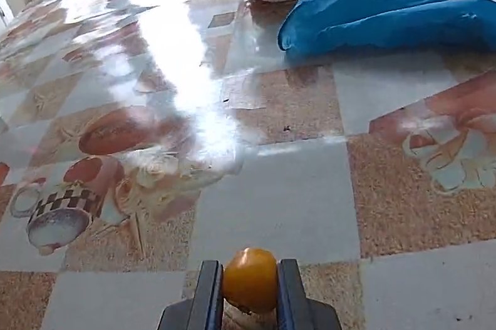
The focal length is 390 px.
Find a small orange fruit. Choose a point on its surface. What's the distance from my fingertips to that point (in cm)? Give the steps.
Where the fingertips would meet: at (249, 282), depth: about 12.9 cm
Small orange fruit: at (247, 284), depth: about 11.0 cm
Forward = object depth - fingertip depth = 11.0 - 12.9 = -1.9 cm
Right of the fingertips: about -0.1 cm
Down from the fingertips: about -0.5 cm
Straight-line distance = sqrt(forward^2 + right^2 + down^2) = sqrt((-1.9)^2 + (-0.1)^2 + (-0.5)^2) = 2.0 cm
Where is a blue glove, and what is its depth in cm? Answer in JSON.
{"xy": [407, 13], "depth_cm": 19.7}
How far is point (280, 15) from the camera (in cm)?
27.8
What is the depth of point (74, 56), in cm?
33.7
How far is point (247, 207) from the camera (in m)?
0.16
